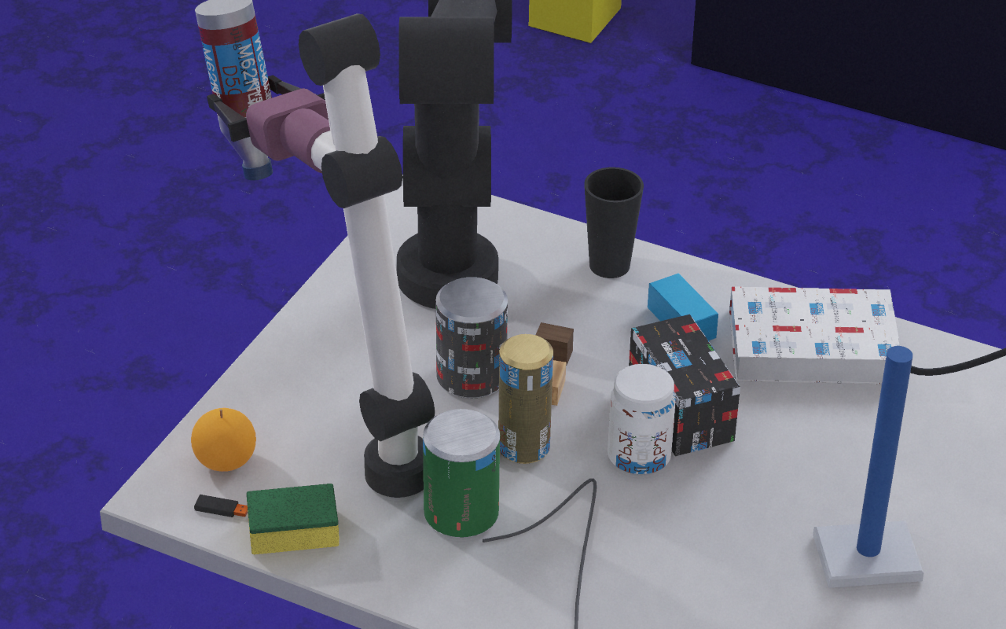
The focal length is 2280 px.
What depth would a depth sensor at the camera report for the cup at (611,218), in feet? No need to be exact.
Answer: 8 ft
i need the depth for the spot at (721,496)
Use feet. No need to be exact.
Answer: 7 ft
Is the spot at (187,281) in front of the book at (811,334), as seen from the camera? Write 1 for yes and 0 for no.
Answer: 0
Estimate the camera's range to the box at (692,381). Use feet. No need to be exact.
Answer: 8 ft
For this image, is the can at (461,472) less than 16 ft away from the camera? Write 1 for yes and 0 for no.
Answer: 1
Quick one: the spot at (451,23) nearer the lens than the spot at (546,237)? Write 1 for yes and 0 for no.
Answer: 1
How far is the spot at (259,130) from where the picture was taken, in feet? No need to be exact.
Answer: 7 ft
